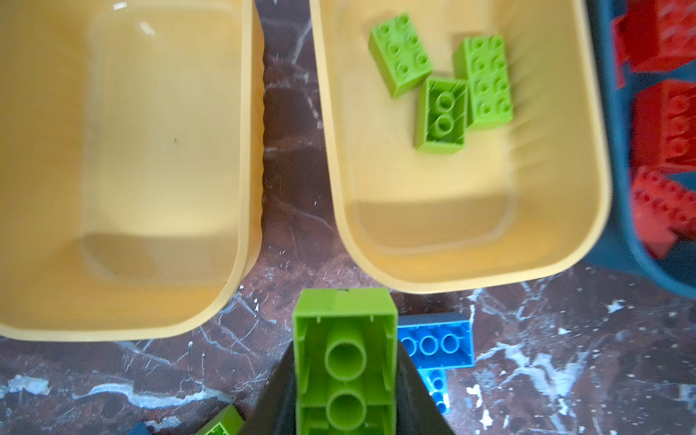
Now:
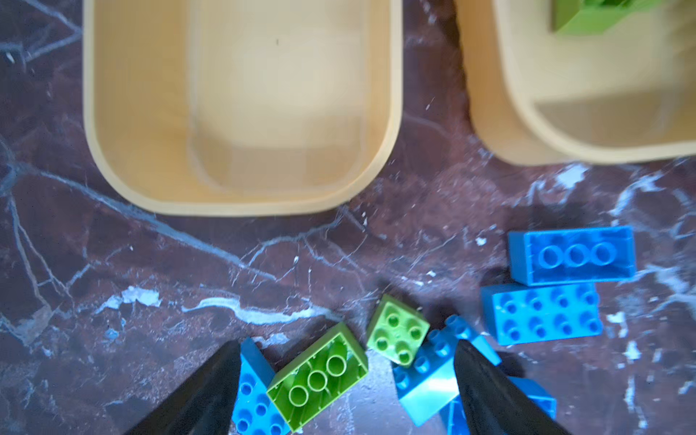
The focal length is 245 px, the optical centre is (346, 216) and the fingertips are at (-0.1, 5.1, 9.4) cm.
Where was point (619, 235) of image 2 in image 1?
[462, 328]
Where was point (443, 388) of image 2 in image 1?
out of view
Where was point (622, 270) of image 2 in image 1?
[466, 357]
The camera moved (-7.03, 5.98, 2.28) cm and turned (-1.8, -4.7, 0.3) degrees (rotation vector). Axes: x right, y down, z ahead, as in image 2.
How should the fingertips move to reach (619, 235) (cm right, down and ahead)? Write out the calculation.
Same point in image 1: (462, 328)
Lens distortion: small
With the camera's turn undone = (462, 328) rotated by (1.8, 4.7, -0.3) degrees = (486, 323)
Shift in x = 486 - 619 = -133 px
Pixels from centre = 486 - 346 = 140 px
Depth = (focal length * move right - pixels from centre * move ahead) / shift = (245 * (-7.03) - 140 * 2.28) / (-133) = (-1722.35 - 319.2) / (-133) = -2041.55 / (-133) = 15.3 cm
Right of the camera = (x - centre x) * depth / focal length = (619 - 346) * 15.3 / 245 = 17.0 cm
Down from the camera = (y - centre y) * depth / focal length = (235 - 216) * 15.3 / 245 = 1.2 cm
From the fingertips = (right, down, depth) - fingertips = (17.0, 1.2, 15.3) - (-0.1, 5.1, 9.4) = (17.1, -3.9, 5.9) cm
Between the fingers? no
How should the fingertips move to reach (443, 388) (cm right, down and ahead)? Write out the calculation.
Same point in image 1: out of view, so can't triangulate
Depth by eye: about 14.9 cm
Right of the camera: about 5.9 cm
Down from the camera: about 9.8 cm
From the fingertips = (right, down, depth) - fingertips = (5.9, 9.8, 14.9) - (-0.1, 5.1, 9.4) = (6.0, 4.7, 5.5) cm
Between the fingers? no
